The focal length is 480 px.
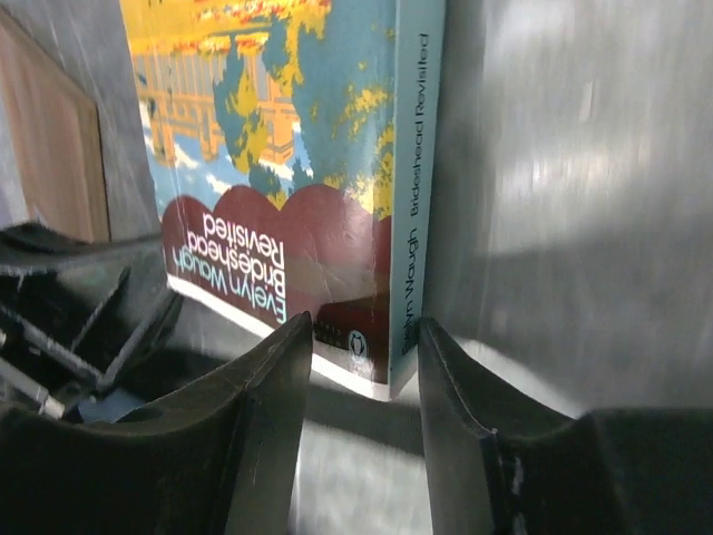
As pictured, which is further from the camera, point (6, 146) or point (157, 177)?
point (6, 146)

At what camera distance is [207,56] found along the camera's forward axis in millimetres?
157

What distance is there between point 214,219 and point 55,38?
0.913 ft

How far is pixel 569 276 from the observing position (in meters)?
0.12

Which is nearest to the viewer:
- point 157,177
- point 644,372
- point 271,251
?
point 644,372

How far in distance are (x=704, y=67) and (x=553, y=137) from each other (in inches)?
1.26

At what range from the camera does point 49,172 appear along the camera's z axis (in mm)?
427

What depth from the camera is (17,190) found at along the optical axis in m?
0.65

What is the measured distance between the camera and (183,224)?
199 millimetres

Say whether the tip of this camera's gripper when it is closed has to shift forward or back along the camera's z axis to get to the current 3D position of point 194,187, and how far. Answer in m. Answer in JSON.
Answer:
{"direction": "forward", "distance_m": 0.035}

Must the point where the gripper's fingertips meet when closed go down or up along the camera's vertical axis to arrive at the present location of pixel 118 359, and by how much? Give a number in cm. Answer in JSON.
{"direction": "down", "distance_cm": 2.6}

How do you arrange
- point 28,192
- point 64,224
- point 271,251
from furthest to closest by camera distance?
point 28,192, point 64,224, point 271,251

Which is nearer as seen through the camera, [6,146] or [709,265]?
[709,265]

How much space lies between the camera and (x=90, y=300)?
24.2 centimetres

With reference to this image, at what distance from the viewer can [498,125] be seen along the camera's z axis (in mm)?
120

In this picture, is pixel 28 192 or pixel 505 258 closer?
pixel 505 258

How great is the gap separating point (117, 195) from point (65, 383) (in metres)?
0.16

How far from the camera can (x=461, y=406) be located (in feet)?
0.26

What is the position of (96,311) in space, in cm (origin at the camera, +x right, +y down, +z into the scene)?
(-12.4, 2.1, 23.6)

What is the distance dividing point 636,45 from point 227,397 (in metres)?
0.10

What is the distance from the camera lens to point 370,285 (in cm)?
13.6

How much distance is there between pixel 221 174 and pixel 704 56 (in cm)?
14.0

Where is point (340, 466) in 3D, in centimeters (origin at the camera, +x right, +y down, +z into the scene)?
(-0.7, 9.4, 23.0)

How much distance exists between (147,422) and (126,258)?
18.1cm

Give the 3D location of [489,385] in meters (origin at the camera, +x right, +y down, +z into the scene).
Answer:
(0.025, 0.022, 0.089)

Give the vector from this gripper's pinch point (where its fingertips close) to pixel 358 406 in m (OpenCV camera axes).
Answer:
(-0.001, 0.040, 0.055)

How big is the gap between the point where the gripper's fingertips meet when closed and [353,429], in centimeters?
8.1
